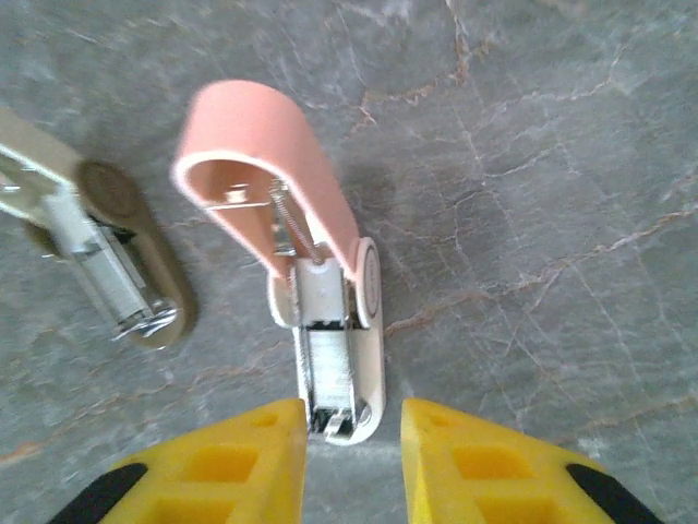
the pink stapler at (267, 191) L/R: Left.
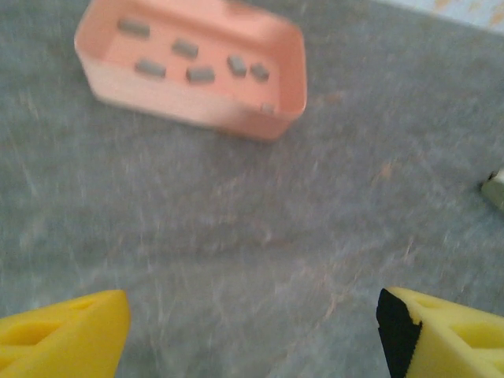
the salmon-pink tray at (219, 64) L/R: Left.
